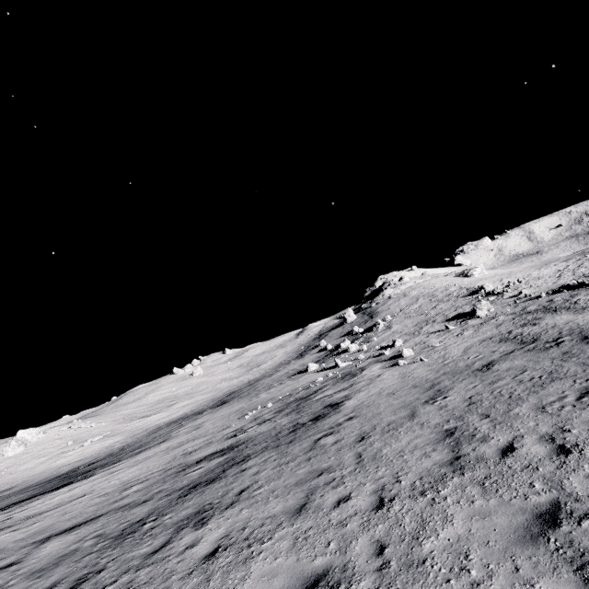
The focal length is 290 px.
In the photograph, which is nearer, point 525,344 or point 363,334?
point 525,344

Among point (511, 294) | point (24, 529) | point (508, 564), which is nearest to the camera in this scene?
point (508, 564)

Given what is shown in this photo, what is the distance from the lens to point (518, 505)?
17.3ft

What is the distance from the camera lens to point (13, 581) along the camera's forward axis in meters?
8.95

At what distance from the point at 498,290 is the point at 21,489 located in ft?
195

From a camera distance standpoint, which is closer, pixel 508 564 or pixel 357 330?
pixel 508 564

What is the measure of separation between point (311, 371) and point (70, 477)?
25.3m

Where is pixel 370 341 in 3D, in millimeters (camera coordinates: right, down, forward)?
(11303, 7056, 43844)

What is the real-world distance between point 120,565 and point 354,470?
6791 millimetres

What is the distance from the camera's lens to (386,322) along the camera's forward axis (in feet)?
178

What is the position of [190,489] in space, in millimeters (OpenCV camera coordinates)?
(-4109, 7725, 11688)

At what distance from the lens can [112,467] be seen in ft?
73.8

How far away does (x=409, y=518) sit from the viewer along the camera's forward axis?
5.91 metres

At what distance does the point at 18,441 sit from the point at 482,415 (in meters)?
63.0

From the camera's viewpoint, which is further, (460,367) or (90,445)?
(90,445)

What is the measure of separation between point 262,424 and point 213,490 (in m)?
7.94

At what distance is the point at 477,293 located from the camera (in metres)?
45.9

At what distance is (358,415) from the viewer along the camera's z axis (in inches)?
537

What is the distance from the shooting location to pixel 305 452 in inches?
448

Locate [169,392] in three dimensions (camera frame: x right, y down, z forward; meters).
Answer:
(-31.39, 24.67, 74.12)

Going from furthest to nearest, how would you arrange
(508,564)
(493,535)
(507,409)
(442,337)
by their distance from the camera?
(442,337) → (507,409) → (493,535) → (508,564)

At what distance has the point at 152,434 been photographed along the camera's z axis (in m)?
35.6

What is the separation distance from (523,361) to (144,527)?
16183mm
